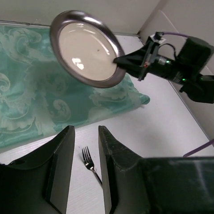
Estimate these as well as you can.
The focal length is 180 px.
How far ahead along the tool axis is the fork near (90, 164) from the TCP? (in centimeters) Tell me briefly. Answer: The approach depth from the fingertips to the fork near (90, 164) is about 9.0 cm.
